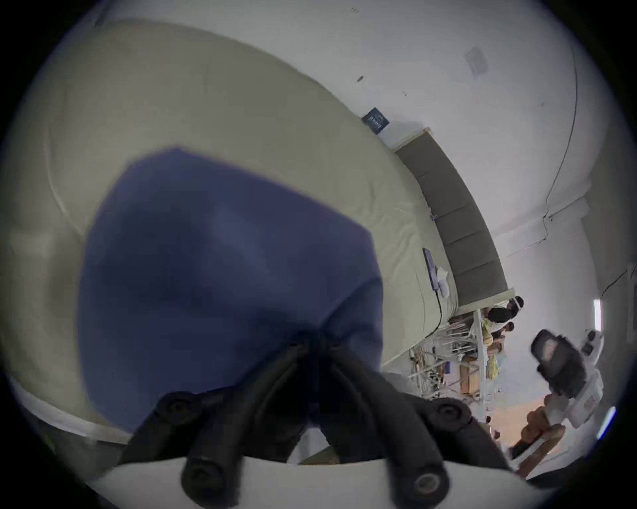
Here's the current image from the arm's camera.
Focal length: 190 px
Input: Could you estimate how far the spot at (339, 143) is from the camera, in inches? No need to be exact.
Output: About 17 in.
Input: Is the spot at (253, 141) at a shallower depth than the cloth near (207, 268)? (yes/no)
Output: No.
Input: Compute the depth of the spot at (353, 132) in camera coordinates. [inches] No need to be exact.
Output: About 23 in.
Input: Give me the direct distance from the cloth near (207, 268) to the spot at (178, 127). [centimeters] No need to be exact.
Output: About 17 cm.
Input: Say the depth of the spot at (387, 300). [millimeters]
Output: About 312 mm.
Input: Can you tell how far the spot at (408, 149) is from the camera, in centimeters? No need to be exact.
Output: About 108 cm.
